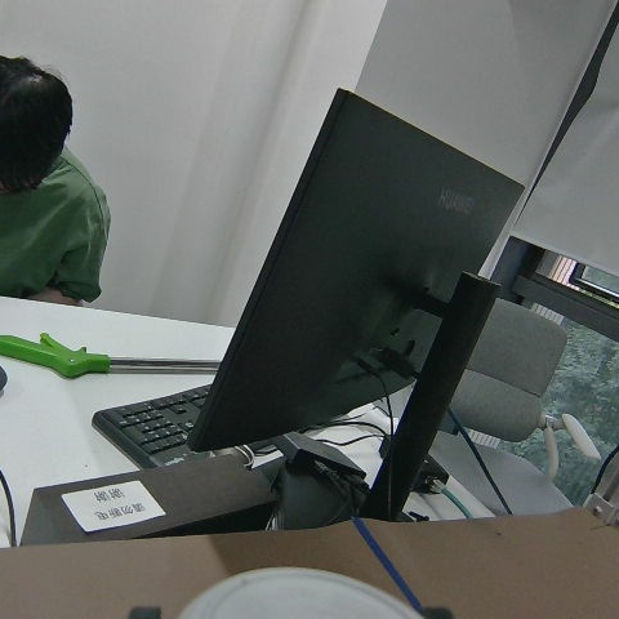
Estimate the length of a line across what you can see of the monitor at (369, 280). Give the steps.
Real span: about 30.9 cm
Edge pixels: (309, 424), (431, 135)
Apparent span = sqrt((431 - 309)^2 + (424 - 135)^2) = 314 px
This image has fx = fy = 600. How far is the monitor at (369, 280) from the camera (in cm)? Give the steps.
Distance = focal length * real span / apparent span = 600 * 30.9 / 314 = 59.0 cm
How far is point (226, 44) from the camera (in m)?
2.24
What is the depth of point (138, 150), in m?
2.26
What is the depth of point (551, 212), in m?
2.20
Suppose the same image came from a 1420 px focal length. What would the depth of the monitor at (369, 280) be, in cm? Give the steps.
Distance = focal length * real span / apparent span = 1420 * 30.9 / 314 = 139.7 cm
